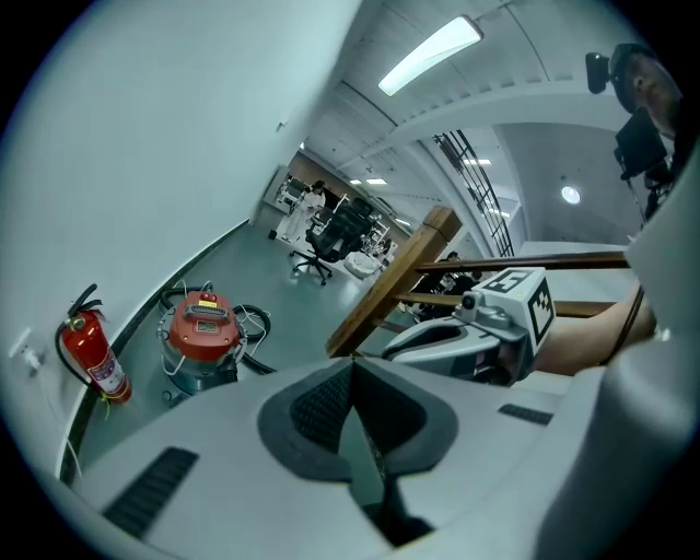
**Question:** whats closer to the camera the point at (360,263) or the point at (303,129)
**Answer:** point at (303,129)

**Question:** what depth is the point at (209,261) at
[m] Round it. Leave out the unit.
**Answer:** 1.1

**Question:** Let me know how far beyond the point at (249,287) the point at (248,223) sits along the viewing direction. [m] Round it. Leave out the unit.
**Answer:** 1.0

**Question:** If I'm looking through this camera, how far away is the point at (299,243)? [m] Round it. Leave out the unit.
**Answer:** 2.9

